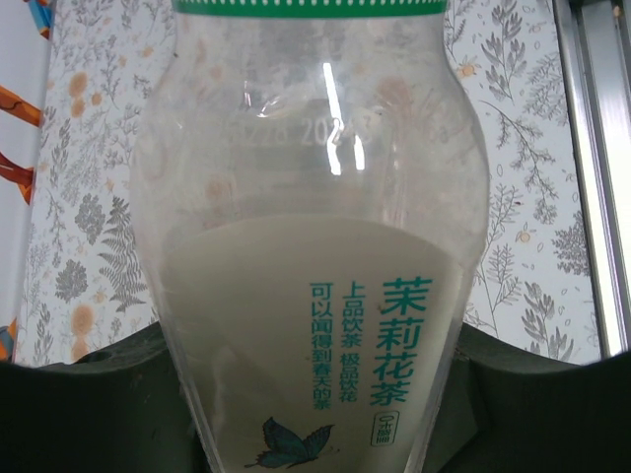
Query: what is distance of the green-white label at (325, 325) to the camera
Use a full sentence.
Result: Measured from the camera, the green-white label at (325, 325) is 49 mm away.
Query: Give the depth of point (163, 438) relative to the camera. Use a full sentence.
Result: The photo places point (163, 438) at a depth of 73 mm.
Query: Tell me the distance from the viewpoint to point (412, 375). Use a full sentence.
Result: Measured from the camera, point (412, 375) is 56 mm away.
